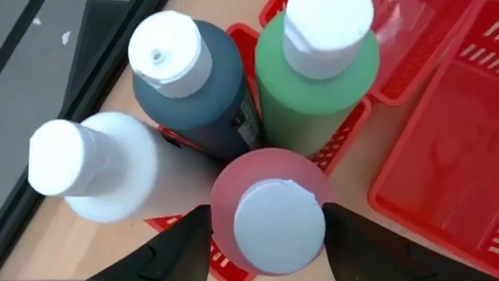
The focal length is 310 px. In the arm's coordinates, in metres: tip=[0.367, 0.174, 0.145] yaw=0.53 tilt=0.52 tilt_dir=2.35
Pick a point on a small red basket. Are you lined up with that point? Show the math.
Small red basket: pixel (455, 185)
Going straight down, the gripper lands at: (264, 213)
Error right in the image ≈ 0.134 m
Error up in the image ≈ 0.017 m
Image right, in the arm's axes = (cos(yaw), sin(yaw)) = (cos(0.53), sin(0.53)) = (0.863, 0.506)
Image up, in the arm's axes = (-sin(yaw), cos(yaw)) = (-0.506, 0.863)
Move = error right · image right + error up · image up = 0.134 · (0.863, 0.506) + 0.017 · (-0.506, 0.863) = (0.107, 0.082) m
Target = tip + move = (0.367, 0.174) + (0.107, 0.082) = (0.474, 0.256) m
Length of the move = √(0.107² + 0.082²) = 0.135 m
Lined up (within 0.02 m)? 0.135 ≥ 0.02, so no
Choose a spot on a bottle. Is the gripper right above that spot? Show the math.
Bottle: pixel (105, 162)
Going straight down, the gripper lands at: (264, 213)
Error right in the image ≈ -0.057 m
Error up in the image ≈ 0.018 m
Image right, in the arm's axes = (cos(yaw), sin(yaw)) = (cos(0.53), sin(0.53)) = (0.863, 0.506)
Image up, in the arm's axes = (-sin(yaw), cos(yaw)) = (-0.506, 0.863)
Move = error right · image right + error up · image up = -0.057 · (0.863, 0.506) + 0.018 · (-0.506, 0.863) = (-0.058, -0.013) m
Target = tip + move = (0.367, 0.174) + (-0.058, -0.013) = (0.309, 0.161) m
Length of the move = √((-0.058)² + (-0.013)²) = 0.059 m
Lined up (within 0.02 m)? 0.059 ≥ 0.02, so no
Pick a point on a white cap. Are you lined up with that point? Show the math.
White cap: pixel (329, 14)
Going straight down, the gripper lands at: (264, 213)
Error right in the image ≈ 0.021 m
Error up in the image ≈ 0.058 m
Image right, in the arm's axes = (cos(yaw), sin(yaw)) = (cos(0.53), sin(0.53)) = (0.863, 0.506)
Image up, in the arm's axes = (-sin(yaw), cos(yaw)) = (-0.506, 0.863)
Move = error right · image right + error up · image up = 0.021 · (0.863, 0.506) + 0.058 · (-0.506, 0.863) = (-0.011, 0.061) m
Target = tip + move = (0.367, 0.174) + (-0.011, 0.061) = (0.356, 0.235) m
Length of the move = √((-0.011)² + 0.061²) = 0.062 m
Lined up (within 0.02 m)? 0.062 ≥ 0.02, so no
